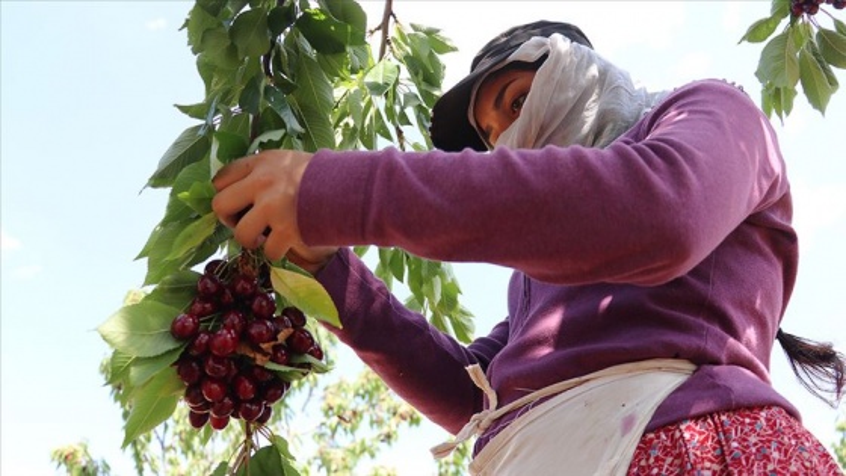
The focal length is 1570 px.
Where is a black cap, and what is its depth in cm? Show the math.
Pixel: (482, 64)
Edge pixels: (432, 142), (547, 21)
Size in pixels = √((547 - 432)² + (142 - 21)²) = 167 px
Real size ≈ 20.9 cm
Distance = focal length × real size / size in pixels = 1570 × 20.9 / 167 = 196.5 cm
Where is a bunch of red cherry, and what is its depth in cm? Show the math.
Pixel: (237, 343)
Edge pixels: (225, 426), (247, 254)
Size in pixels = √((247 - 225)² + (426 - 254)²) = 173 px
Real size ≈ 16.5 cm
Distance = focal length × real size / size in pixels = 1570 × 16.5 / 173 = 149.7 cm
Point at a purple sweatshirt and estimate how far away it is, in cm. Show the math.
Pixel: (574, 257)
Edge pixels: (321, 275), (796, 244)
Size in pixels = √((796 - 321)² + (275 - 244)²) = 476 px
Real size ≈ 43.0 cm
Distance = focal length × real size / size in pixels = 1570 × 43.0 / 476 = 141.8 cm
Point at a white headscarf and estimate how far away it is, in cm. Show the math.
Pixel: (573, 97)
Edge pixels: (470, 102), (665, 94)
Size in pixels = √((665 - 470)² + (102 - 94)²) = 195 px
Real size ≈ 22.0 cm
Distance = focal length × real size / size in pixels = 1570 × 22.0 / 195 = 177.1 cm
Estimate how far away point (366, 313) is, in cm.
178.9
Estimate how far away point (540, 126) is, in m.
1.78
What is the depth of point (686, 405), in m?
1.42
